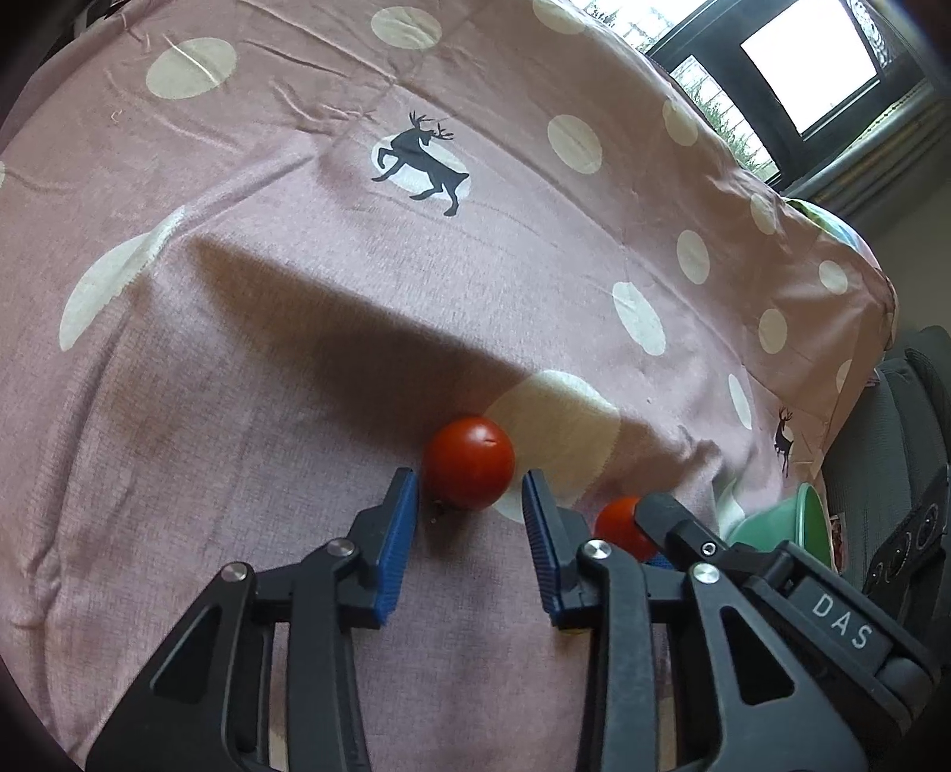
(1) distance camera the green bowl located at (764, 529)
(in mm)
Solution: Its depth is about 165 mm.
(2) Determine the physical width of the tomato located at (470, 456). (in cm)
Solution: Roughly 3.0 cm.
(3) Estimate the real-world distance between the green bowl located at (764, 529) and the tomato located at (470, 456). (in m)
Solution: The distance is about 0.204 m.
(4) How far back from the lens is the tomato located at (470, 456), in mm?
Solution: It's roughly 112 mm from the lens.
